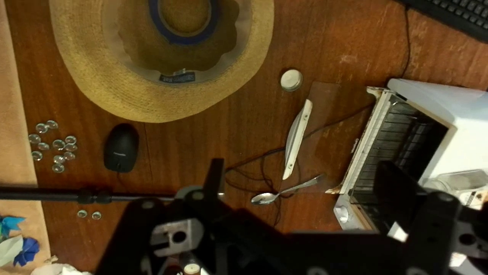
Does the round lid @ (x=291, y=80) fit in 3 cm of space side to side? no
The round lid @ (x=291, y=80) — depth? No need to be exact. 55 cm
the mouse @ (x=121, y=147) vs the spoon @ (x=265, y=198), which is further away the spoon
